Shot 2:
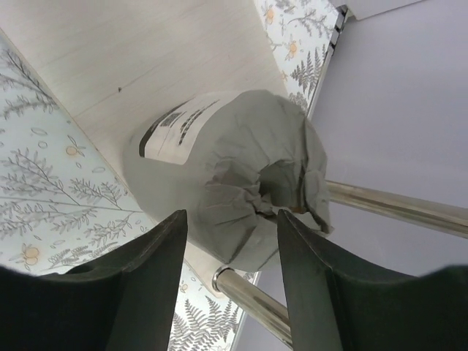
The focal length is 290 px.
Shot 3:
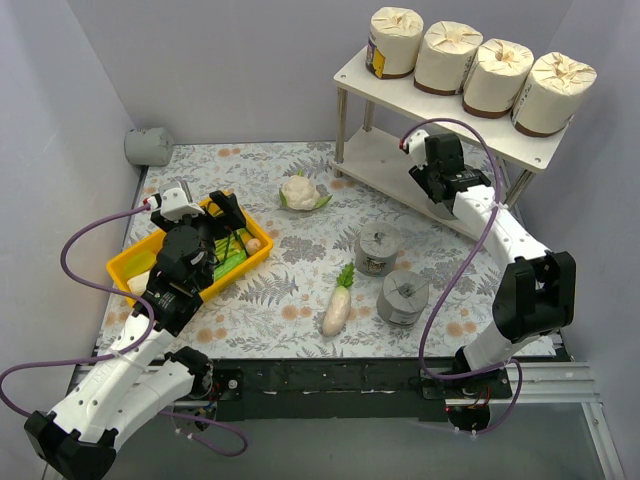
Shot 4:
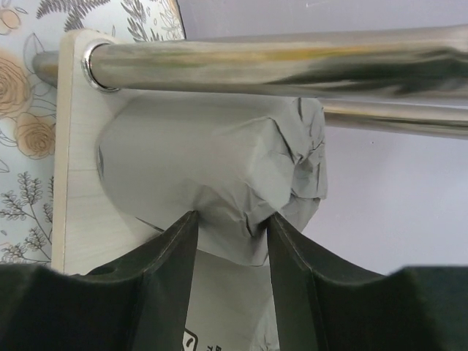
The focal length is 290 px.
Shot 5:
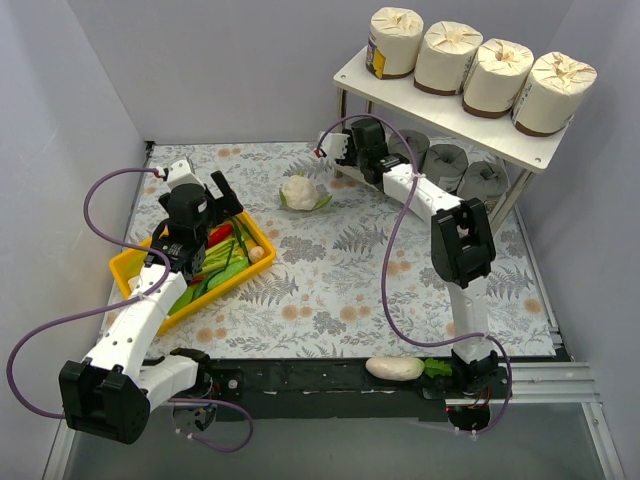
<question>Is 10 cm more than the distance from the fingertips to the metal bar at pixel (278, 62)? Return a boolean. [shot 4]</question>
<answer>True</answer>
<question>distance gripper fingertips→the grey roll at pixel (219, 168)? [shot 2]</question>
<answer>2.5 cm</answer>
